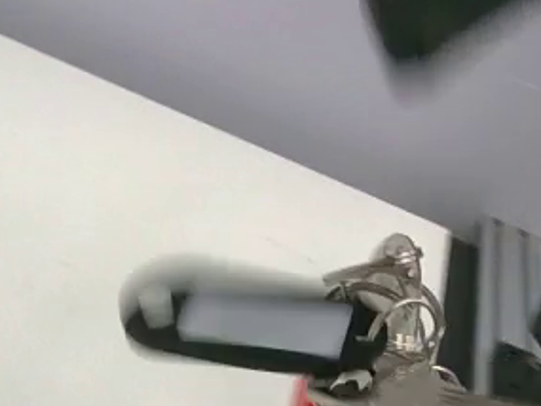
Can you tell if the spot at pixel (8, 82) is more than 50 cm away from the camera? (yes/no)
yes

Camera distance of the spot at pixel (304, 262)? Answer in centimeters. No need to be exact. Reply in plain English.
I'd say 58 cm.

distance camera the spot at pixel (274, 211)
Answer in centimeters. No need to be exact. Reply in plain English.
It's roughly 62 cm from the lens.

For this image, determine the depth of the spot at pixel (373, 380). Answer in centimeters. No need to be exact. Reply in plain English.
The spot at pixel (373, 380) sits about 14 cm away.

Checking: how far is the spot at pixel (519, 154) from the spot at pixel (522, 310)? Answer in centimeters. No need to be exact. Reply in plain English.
Approximately 16 cm.

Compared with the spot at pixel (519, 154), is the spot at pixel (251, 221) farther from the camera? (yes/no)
no

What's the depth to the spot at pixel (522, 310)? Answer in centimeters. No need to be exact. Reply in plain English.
62 cm from the camera.

